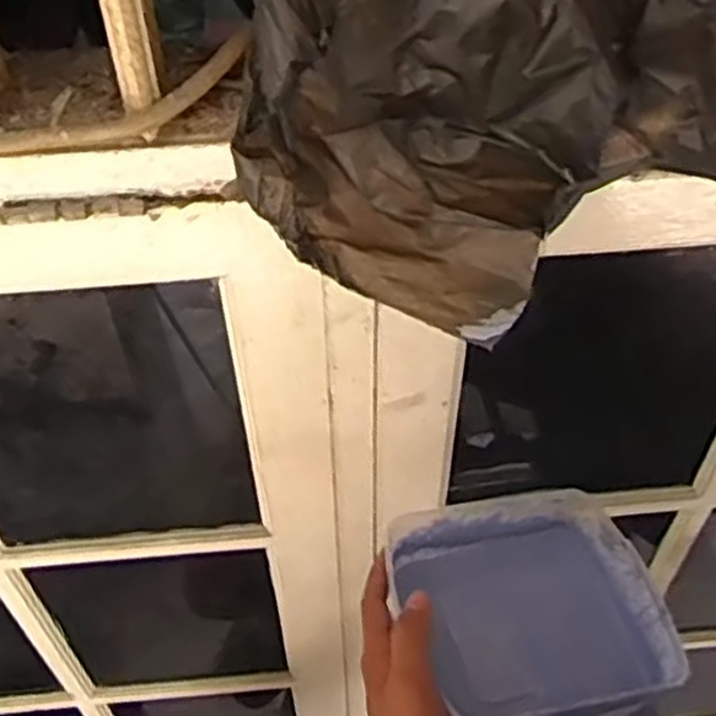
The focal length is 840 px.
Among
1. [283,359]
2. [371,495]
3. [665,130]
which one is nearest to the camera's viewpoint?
[665,130]

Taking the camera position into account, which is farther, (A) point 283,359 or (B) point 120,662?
(B) point 120,662

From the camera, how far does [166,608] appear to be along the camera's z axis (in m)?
1.749

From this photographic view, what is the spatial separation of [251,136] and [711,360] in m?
0.773

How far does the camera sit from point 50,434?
25.25 inches

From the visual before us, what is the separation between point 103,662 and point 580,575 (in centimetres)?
131.4

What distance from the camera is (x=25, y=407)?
61.1 centimetres

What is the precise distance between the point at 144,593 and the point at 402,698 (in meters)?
1.357

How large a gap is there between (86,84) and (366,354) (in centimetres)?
24.7

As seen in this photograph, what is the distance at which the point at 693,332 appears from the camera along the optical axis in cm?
100.8

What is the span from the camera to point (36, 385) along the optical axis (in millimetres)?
595

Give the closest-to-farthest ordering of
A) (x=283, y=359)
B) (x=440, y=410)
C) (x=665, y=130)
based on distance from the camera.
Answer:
(x=665, y=130)
(x=283, y=359)
(x=440, y=410)

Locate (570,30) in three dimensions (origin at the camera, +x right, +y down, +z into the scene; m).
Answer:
(0.095, -0.146, 0.377)

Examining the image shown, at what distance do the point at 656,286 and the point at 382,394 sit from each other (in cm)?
53.5

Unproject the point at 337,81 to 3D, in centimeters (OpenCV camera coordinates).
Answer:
(-1.0, -13.8, 42.1)

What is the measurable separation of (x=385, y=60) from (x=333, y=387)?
0.255m

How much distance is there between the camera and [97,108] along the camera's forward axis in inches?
17.96

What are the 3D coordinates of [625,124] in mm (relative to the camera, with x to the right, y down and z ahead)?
(140, -122, 443)

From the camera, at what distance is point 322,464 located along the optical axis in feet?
2.236

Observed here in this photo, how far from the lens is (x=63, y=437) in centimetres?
64.7

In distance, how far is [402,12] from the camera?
407 mm

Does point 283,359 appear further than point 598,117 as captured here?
Yes

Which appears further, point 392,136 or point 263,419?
point 263,419
